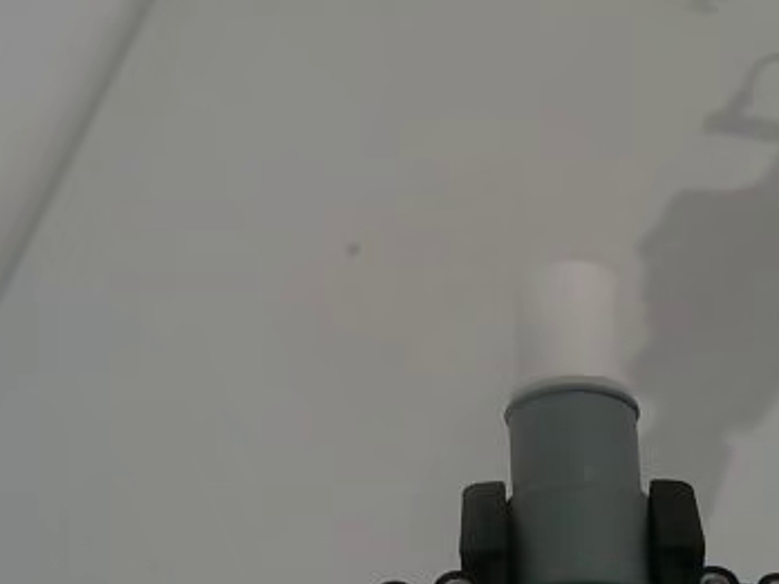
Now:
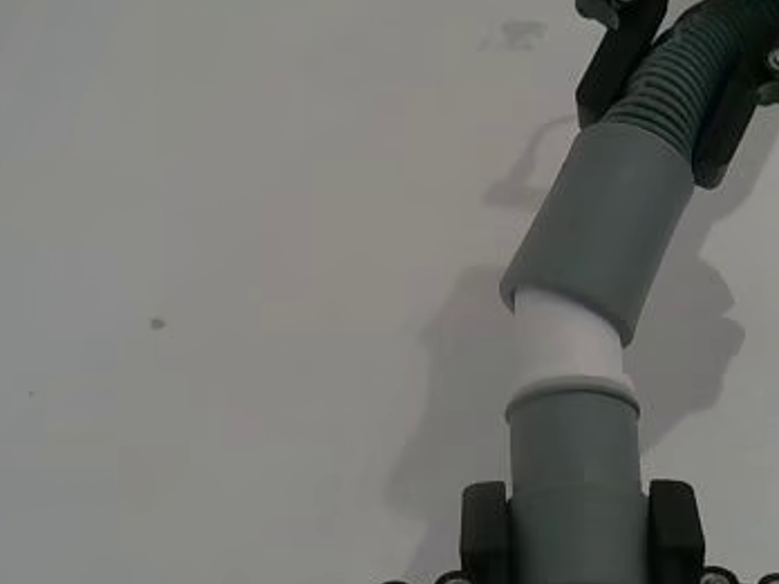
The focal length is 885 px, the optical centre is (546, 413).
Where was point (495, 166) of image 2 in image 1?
[714, 96]
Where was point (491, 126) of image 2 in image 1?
[712, 58]
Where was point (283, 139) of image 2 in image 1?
[517, 66]
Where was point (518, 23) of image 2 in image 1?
out of view
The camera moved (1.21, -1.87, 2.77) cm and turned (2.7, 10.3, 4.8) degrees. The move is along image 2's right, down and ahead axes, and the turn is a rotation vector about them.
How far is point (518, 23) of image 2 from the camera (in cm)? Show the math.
Same point in image 1: out of view, so can't triangulate
Depth by eye ~ 37.9 cm
